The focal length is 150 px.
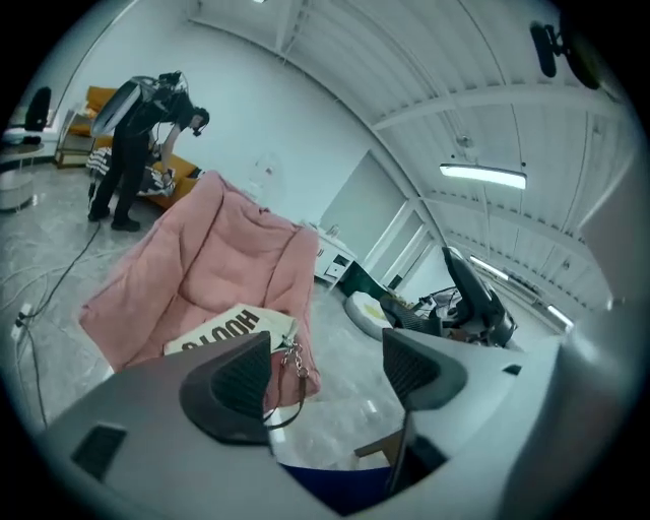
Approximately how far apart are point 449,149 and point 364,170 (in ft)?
4.631

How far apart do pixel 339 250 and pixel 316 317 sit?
1.095 m

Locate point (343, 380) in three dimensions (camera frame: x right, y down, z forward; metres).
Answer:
(0.149, 1.021, 1.076)

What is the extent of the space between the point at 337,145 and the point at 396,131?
1023 mm

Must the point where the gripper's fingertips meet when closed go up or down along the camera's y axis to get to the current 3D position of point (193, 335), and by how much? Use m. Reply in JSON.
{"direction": "down", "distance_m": 0.169}

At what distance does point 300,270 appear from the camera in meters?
0.666

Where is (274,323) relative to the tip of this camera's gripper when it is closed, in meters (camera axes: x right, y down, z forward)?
(-0.156, 0.136, 0.303)

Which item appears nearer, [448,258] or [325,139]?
[448,258]

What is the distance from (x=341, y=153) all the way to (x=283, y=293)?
7.881 ft

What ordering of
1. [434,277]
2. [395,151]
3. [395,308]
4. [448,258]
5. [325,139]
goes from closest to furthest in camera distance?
[448,258]
[395,308]
[325,139]
[395,151]
[434,277]

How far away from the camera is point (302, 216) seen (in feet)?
7.781

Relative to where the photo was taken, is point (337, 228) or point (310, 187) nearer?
point (310, 187)

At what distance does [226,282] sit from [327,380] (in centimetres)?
103.5

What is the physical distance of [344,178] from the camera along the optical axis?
2.350m

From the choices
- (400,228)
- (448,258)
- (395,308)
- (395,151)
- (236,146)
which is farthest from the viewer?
(400,228)

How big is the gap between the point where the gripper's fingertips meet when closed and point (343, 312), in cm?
226.7

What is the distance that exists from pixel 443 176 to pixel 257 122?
3083mm

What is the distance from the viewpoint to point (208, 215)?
1.711 feet

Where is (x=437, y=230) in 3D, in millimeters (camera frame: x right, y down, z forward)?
(3131, -796, 3727)

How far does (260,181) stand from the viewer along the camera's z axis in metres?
1.777

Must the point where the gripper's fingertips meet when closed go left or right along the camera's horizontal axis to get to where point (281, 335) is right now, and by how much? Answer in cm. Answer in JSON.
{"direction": "left", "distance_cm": 12.8}

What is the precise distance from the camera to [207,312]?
1.631ft

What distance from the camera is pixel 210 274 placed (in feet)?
1.760

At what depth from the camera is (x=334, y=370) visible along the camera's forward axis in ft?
3.748

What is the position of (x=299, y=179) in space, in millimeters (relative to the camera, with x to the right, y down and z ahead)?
(-396, -1171, 2103)

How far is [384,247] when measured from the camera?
3.322 metres

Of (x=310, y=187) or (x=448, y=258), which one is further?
(x=310, y=187)
